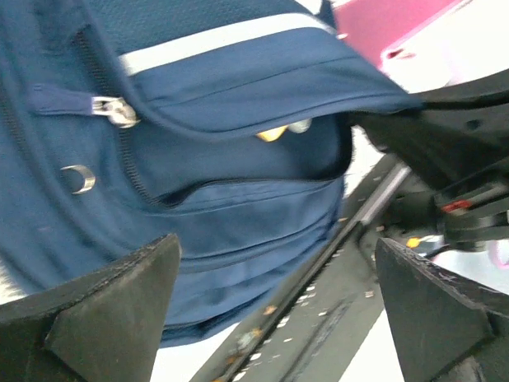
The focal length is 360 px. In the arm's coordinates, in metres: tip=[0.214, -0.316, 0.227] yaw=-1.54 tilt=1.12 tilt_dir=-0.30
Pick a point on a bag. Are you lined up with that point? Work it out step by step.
Bag: pixel (70, 125)
Spot straight below the gripper: (204, 247)
Error right in the image ≈ -0.074 m
Error up in the image ≈ 0.060 m
Image right, in the arm's axes = (cos(yaw), sin(yaw)) = (cos(-1.54), sin(-1.54)) = (0.031, -1.000)
Image up, in the arm's axes = (-sin(yaw), cos(yaw)) = (1.000, 0.031)
Move = error right · image right + error up · image up = -0.074 · (0.031, -1.000) + 0.060 · (1.000, 0.031) = (0.058, 0.076) m
Goal = tip + move = (0.214, -0.316) + (0.058, 0.076) = (0.272, -0.240) m
Distance to move = √(0.058² + 0.076²) = 0.096 m
Lined up (within 0.02 m)? 0.096 ≥ 0.02, so no
